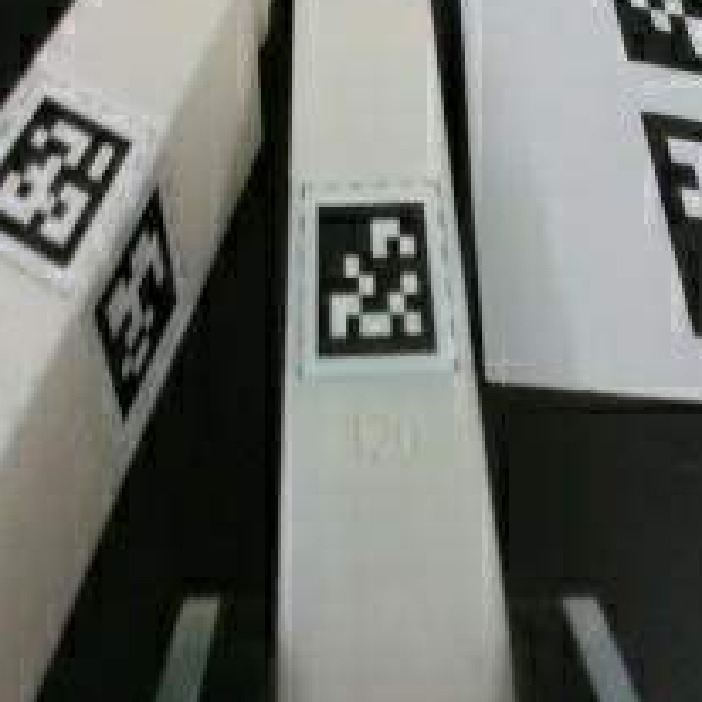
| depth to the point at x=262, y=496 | 11.4 cm |
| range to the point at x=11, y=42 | 16.2 cm |
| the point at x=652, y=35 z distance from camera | 17.7 cm |
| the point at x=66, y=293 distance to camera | 9.3 cm |
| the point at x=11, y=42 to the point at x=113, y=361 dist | 9.7 cm |
